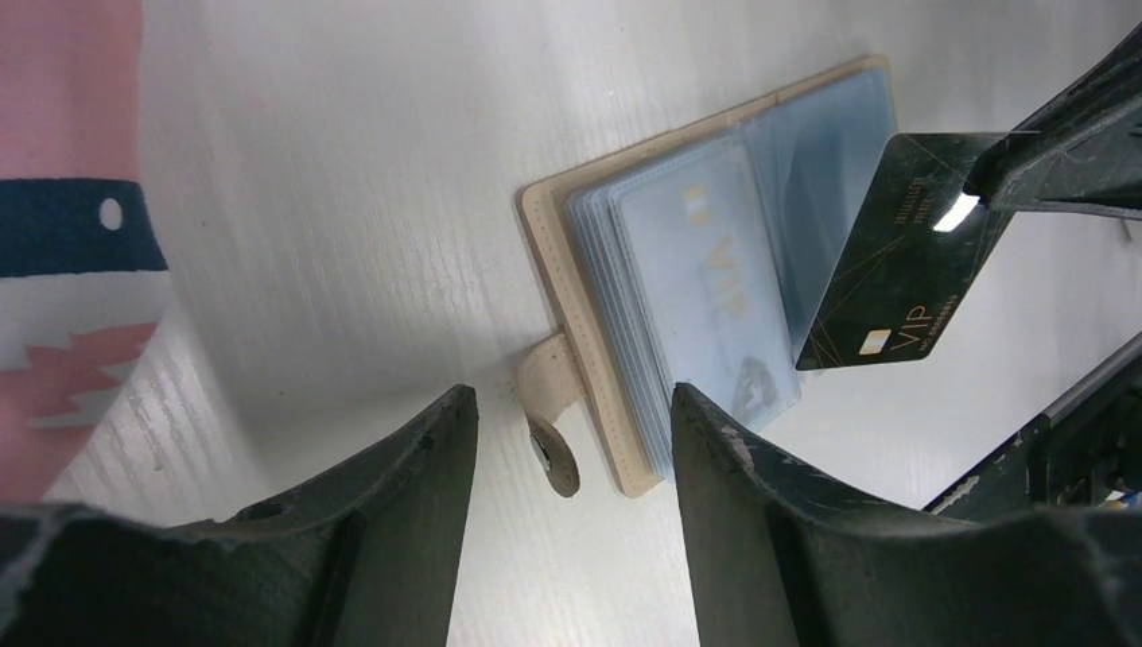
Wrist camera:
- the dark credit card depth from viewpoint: 172 mm.
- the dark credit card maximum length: 79 mm.
